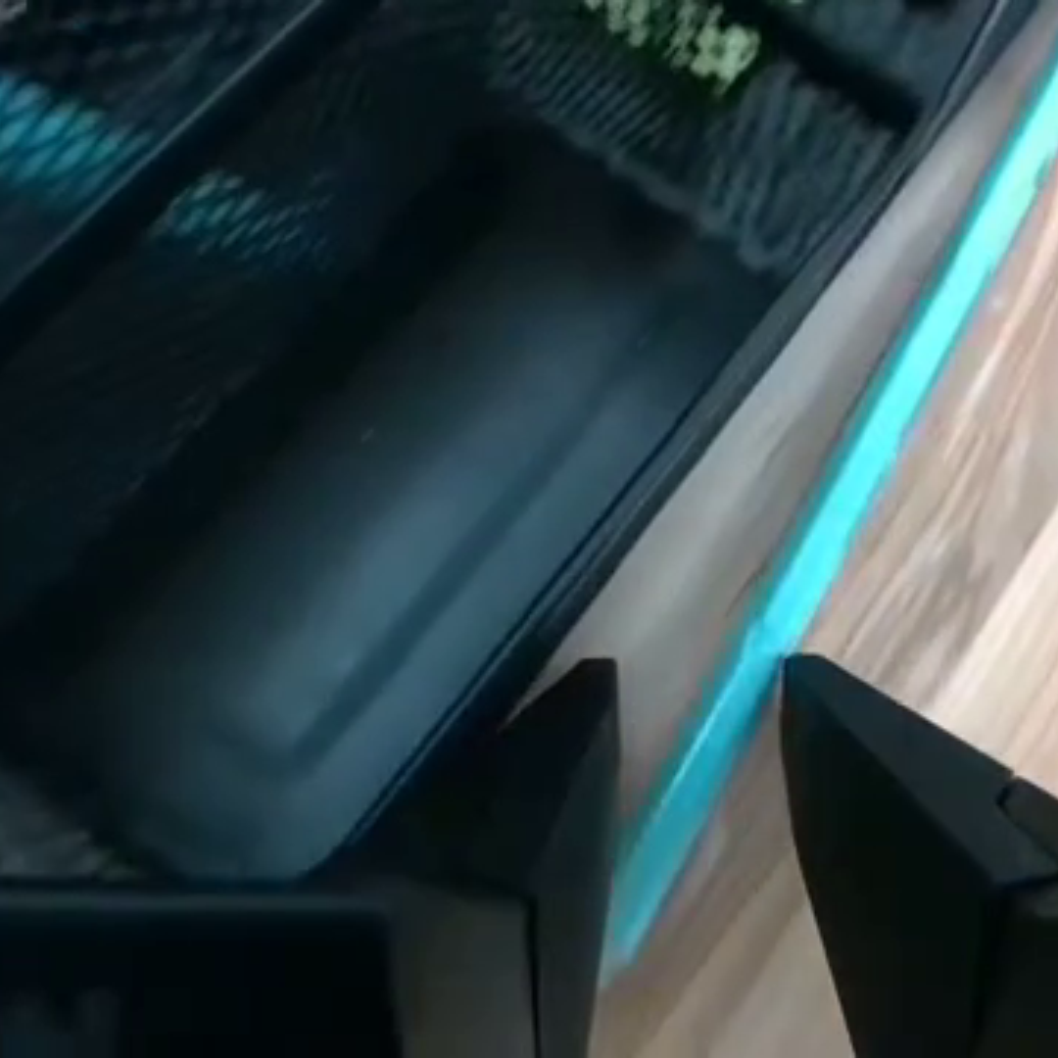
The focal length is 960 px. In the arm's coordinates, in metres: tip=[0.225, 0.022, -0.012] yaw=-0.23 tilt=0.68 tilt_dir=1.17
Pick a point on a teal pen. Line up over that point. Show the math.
Teal pen: pixel (689, 839)
Spot straight below the gripper: (708, 704)
Offset right in the picture ≈ -0.002 m
Offset up in the picture ≈ -0.015 m
Picture right, in the arm's axes = (cos(yaw), sin(yaw)) = (cos(-0.23), sin(-0.23)) = (0.974, -0.228)
Picture up, in the arm's axes = (-sin(yaw), cos(yaw)) = (0.228, 0.974)
Move = offset right × picture right + offset up × picture up = -0.002 × (0.974, -0.228) + (-0.015) × (0.228, 0.974) = (-0.005, -0.014) m
Goal = tip + move = (0.225, 0.022) + (-0.005, -0.014) = (0.220, 0.008) m
Length of the move = √((-0.005)² + (-0.014)²) = 0.015 m
Lined up to begin with (within 0.02 m)? 0.015 < 0.02, so yes
